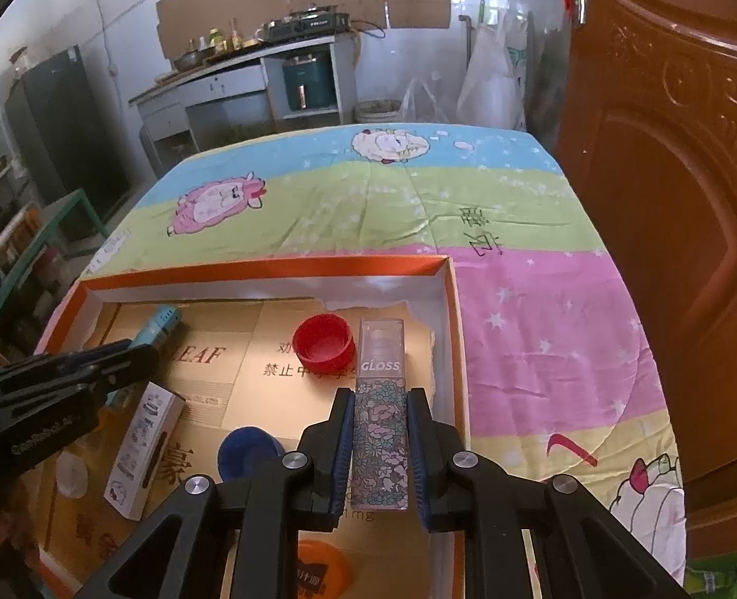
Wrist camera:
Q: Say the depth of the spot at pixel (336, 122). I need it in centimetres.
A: roughly 139.9 cm
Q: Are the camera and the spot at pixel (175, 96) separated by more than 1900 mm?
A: no
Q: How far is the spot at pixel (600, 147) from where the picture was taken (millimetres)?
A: roughly 494 mm
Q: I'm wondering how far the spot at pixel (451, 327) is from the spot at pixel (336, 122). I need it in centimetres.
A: roughly 154.1 cm
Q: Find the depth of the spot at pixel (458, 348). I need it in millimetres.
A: roughly 128 mm
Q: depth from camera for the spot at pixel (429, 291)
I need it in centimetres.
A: roughly 16.6 cm
